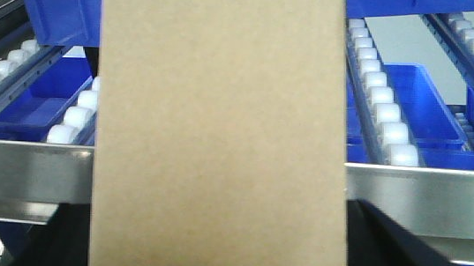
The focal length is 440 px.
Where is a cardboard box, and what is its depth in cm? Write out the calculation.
Pixel: (221, 116)
Opposite edges: (97, 125), (344, 125)
Apparent span = 344 - 97 = 247 px
Physical span ≈ 4.8 cm
Distance = focal length * physical span / apparent span = 440 * 4.8 / 247 = 8.6 cm
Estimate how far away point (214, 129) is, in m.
0.09
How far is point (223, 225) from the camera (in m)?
0.09
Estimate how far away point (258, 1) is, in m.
0.09
